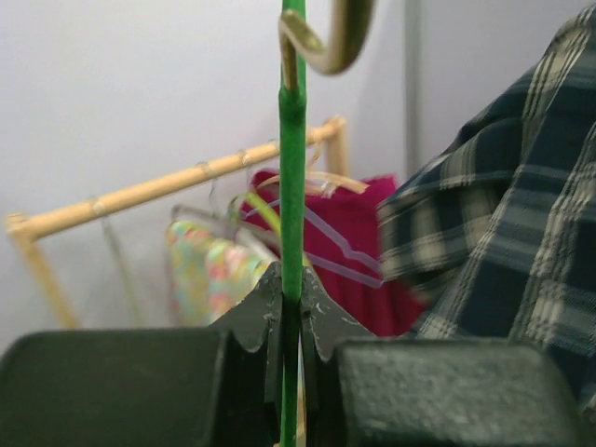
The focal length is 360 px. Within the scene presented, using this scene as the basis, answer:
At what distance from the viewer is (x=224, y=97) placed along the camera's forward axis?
73.5cm

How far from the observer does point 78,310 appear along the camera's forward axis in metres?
0.69

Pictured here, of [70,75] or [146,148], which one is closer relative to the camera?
[70,75]

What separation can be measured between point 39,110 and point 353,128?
684 mm

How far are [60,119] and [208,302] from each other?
38.7 cm

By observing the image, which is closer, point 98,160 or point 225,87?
point 98,160

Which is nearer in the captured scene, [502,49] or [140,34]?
[140,34]

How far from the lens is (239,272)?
545 millimetres

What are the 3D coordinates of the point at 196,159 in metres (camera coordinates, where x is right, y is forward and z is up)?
(-0.209, 0.742, 0.137)

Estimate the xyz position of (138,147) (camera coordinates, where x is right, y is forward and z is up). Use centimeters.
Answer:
(-29.8, 66.9, 14.7)

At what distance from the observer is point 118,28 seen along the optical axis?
597mm

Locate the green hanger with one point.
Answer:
[293, 186]

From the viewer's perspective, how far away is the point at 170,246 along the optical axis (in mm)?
726

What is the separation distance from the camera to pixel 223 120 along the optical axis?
749 mm

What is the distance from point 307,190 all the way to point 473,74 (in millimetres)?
560

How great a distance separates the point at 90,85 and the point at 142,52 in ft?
0.34

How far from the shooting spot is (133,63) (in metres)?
0.62

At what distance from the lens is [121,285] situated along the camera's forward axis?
72.7cm
